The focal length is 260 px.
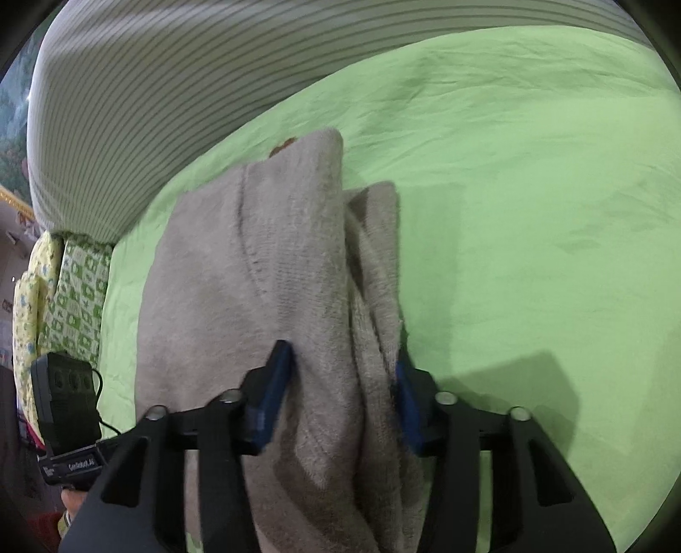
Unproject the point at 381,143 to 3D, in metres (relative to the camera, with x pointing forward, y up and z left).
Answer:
(0.140, 0.082, -0.027)

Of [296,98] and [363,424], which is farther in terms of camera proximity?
[296,98]

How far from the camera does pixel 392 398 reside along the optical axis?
9.5 cm

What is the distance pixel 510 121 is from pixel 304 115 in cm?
14.1

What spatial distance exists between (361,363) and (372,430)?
28mm

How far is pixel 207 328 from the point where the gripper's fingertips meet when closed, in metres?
0.07

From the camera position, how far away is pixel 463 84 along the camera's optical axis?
122 mm

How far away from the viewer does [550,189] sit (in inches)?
3.61

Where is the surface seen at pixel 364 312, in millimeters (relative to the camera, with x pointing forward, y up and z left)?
(110, -13, -11)

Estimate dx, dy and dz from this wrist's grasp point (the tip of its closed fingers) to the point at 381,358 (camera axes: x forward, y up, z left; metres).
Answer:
(-0.027, 0.005, -0.017)

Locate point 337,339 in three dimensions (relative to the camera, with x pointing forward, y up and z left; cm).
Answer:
(9.9, -2.3, 0.0)

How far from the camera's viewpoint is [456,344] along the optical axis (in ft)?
0.33

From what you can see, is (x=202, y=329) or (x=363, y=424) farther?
(x=202, y=329)

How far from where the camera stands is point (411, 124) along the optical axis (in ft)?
0.45

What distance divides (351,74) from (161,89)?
178mm

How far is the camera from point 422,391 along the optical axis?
80 millimetres

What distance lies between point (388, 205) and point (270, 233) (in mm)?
61

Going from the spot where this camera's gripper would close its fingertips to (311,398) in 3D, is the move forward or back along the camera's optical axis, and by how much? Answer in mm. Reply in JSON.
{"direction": "back", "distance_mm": 30}

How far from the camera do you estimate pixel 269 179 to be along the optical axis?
137 mm

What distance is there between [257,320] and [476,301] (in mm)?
102

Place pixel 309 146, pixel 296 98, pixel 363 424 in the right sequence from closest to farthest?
pixel 363 424
pixel 309 146
pixel 296 98

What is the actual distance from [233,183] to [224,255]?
51mm

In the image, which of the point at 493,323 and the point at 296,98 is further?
the point at 296,98

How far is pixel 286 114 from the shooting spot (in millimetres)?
175

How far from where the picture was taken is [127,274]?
344 millimetres

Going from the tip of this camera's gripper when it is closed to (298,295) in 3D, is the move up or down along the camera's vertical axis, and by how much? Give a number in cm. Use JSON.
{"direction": "up", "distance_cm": 3.0}

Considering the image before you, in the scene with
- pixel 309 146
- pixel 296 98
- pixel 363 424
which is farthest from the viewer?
pixel 296 98
